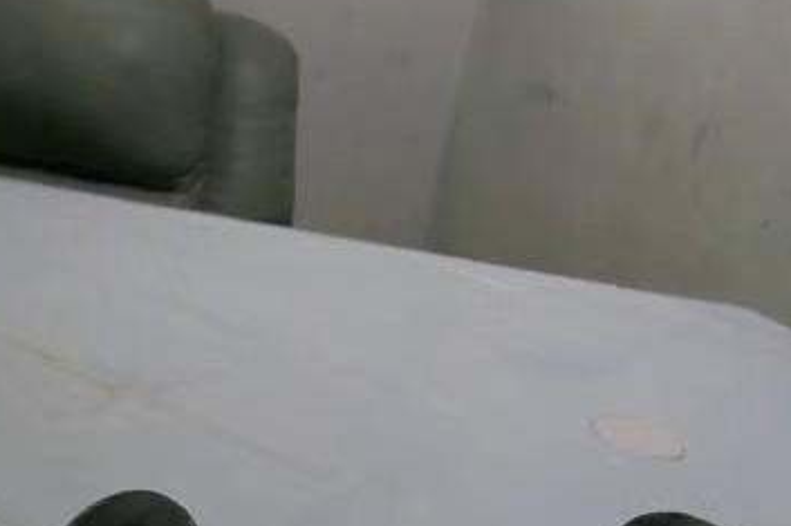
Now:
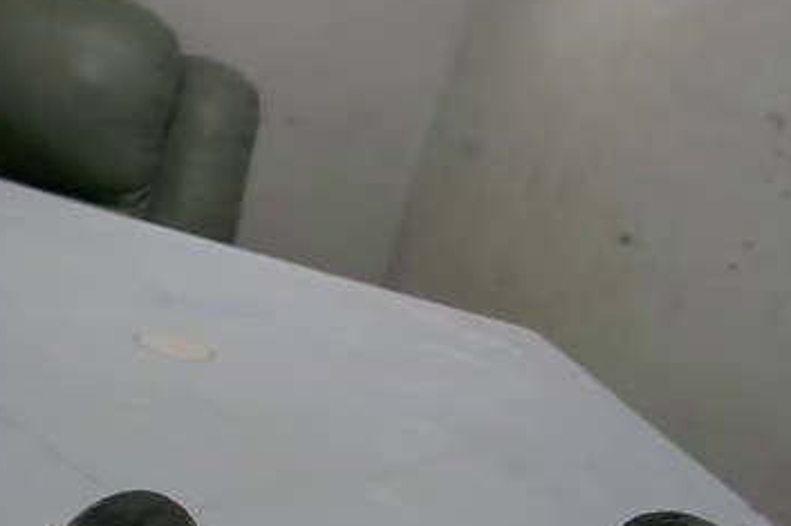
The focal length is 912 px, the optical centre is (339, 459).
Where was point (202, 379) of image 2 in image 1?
[681, 485]
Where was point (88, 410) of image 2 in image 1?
out of view
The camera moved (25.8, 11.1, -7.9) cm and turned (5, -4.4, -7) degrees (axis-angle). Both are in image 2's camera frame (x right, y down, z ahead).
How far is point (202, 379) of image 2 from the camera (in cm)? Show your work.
Same point in image 1: (681, 485)
Lens distortion: small
With the camera's turn undone = (681, 485) rotated by (-5, 4.4, 7) degrees = (756, 615)
Disparity in x = 756 - 202 = 554 px
Pixels from centre = 756 - 339 = 417 px
Depth = (focal length * move right - pixels from centre * move ahead) / disparity = (912 * 25.8 - 417 * (-7.9)) / 554 = (23529.6 - (-3294.3)) / 554 = 26823.9 / 554 = 48.4 cm
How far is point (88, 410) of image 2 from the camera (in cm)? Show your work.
Same point in image 1: out of view, so can't triangulate
Estimated depth ≈ 39.6 cm
